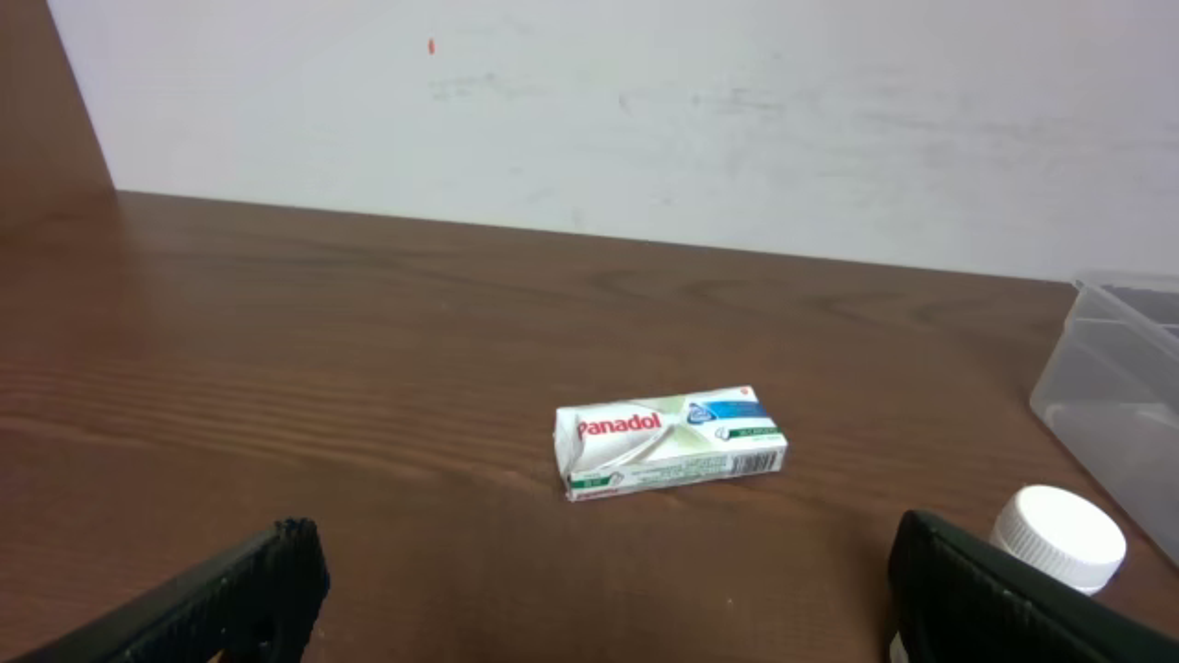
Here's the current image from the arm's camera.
Give your best guess for how wide the white Panadol box at [649, 442] is.
about 4.7 centimetres

What is the longest dimension of the white Panadol box at [649, 442]?
about 12.1 centimetres

Find the distance between the white Panadol box at [649, 442] and the bottle cap at [1058, 533].
about 17.9 centimetres

Quick one: depth of the white Panadol box at [649, 442]?
about 31.8 centimetres

